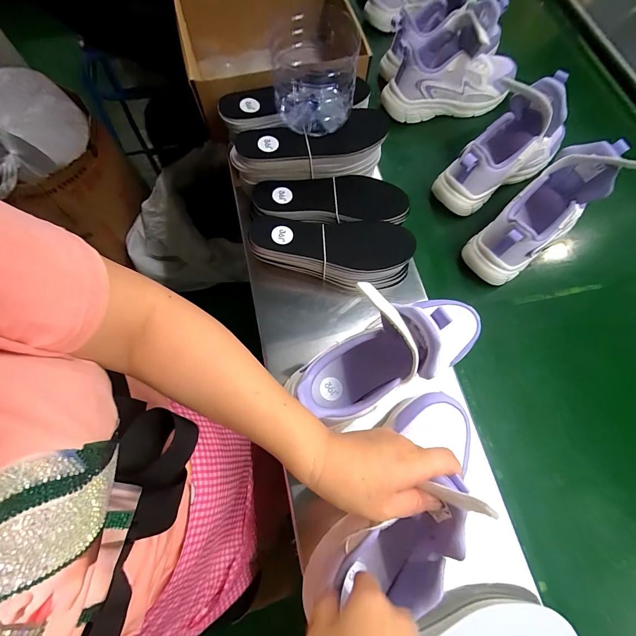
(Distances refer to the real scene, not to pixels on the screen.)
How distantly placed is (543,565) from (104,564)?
1.504ft

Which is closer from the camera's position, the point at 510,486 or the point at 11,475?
the point at 11,475

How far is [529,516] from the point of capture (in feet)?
1.244

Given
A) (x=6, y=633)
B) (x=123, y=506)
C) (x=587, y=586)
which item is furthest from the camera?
(x=587, y=586)

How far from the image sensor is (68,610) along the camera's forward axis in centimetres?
15.6

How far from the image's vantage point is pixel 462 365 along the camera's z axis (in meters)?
0.431

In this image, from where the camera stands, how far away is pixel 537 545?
37.2 centimetres

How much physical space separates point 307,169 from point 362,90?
0.450 feet

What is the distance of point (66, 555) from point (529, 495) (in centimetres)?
45.9

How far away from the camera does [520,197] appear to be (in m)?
0.424

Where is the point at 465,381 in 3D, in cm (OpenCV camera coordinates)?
(20.3, 8.7, 42.6)

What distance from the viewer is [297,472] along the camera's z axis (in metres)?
0.232

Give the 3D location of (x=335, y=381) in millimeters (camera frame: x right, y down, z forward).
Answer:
(20, 74, 362)

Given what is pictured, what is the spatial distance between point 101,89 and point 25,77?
39.6 centimetres

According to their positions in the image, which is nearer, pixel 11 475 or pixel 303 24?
pixel 11 475

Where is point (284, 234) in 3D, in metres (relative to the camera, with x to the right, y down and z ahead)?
(-0.043, -0.107, 0.398)

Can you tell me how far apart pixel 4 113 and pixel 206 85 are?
2.269 ft

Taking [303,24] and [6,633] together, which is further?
[303,24]

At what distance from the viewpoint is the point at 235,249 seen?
3.541 ft

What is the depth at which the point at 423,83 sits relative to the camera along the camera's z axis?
51.2cm

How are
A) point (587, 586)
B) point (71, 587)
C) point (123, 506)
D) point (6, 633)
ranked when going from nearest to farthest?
point (6, 633) < point (71, 587) < point (123, 506) < point (587, 586)

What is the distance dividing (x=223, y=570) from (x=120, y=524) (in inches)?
9.22

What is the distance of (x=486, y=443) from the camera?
1.307ft
